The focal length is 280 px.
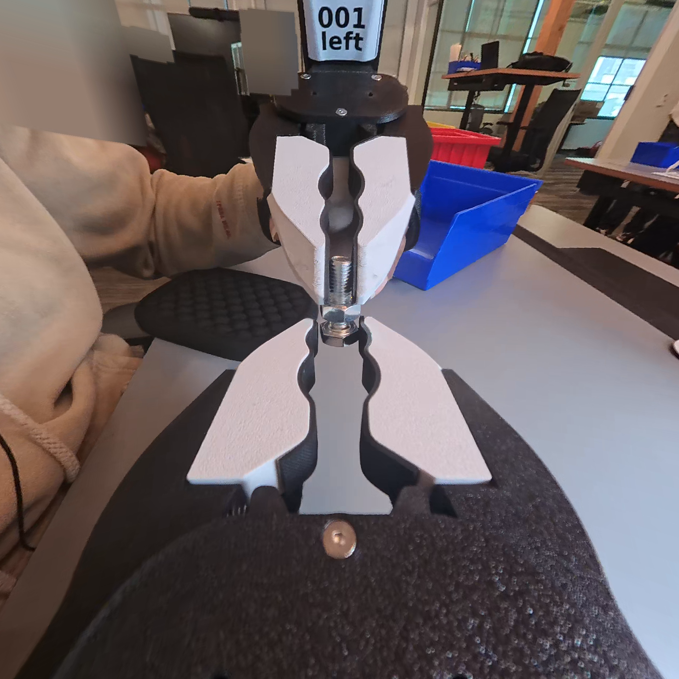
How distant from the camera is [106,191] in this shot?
0.911 ft

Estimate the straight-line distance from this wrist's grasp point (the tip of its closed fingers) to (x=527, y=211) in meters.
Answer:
0.762

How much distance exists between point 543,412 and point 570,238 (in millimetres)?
490

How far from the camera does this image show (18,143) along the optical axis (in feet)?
0.719

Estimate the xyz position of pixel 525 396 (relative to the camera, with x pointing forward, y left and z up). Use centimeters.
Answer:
(24.8, -16.2, -4.9)

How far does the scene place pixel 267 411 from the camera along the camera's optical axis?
0.079 m

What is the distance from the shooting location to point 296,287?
12.98 inches

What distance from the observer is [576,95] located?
2.625 m

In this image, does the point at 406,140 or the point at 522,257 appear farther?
the point at 522,257

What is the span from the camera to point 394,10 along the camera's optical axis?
471.7 centimetres

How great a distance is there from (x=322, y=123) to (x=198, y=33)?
640.2 cm

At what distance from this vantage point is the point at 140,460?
6.7 centimetres

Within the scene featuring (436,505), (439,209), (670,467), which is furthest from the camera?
(439,209)

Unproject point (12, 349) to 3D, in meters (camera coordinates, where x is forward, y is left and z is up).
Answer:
(0.179, 0.206, -0.007)

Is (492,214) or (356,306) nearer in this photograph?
(356,306)

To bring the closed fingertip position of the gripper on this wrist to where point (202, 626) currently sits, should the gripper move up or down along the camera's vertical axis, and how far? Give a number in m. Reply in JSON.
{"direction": "down", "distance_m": 0.049}

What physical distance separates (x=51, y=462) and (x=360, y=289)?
0.666 ft

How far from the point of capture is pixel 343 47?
0.511 feet

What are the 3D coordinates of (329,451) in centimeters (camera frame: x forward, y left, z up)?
(20.1, 0.7, -7.9)

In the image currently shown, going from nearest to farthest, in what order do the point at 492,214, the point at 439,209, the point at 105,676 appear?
the point at 105,676, the point at 492,214, the point at 439,209

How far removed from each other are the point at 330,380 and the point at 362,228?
159mm

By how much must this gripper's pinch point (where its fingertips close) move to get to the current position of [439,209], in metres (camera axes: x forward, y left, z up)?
(0.437, -0.205, 0.257)

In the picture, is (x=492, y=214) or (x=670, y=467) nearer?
(x=670, y=467)

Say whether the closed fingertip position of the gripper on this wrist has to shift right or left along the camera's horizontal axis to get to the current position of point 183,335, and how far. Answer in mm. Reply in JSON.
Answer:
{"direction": "left", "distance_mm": 148}

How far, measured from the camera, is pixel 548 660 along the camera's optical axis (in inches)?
1.49

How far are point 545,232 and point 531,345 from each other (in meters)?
0.411

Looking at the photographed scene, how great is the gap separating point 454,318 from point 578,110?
23.022ft
